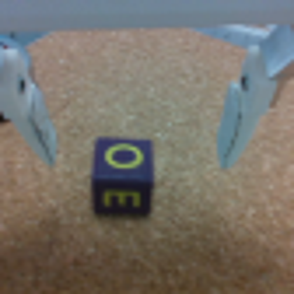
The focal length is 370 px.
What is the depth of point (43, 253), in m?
0.212
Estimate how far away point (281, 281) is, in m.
0.210
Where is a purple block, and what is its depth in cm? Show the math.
Location: (124, 176)
Endpoints: (119, 210), (126, 140)
Apparent size = √((126 - 119)² + (210 - 140)²) = 70 px
Actual size ≈ 4.3 cm
Distance = focal length · actual size / apparent size = 370 · 4.3 / 70 = 22.7 cm
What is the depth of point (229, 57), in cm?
37.3
